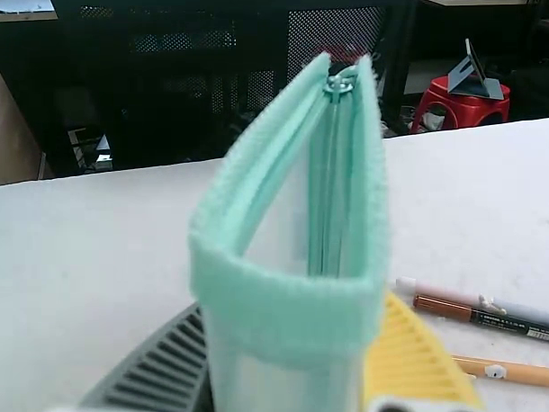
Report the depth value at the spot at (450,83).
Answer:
71in
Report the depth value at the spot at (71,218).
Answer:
16in
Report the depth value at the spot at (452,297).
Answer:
12in
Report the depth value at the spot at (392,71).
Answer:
88in
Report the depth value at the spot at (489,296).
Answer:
13in
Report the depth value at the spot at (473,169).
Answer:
19in
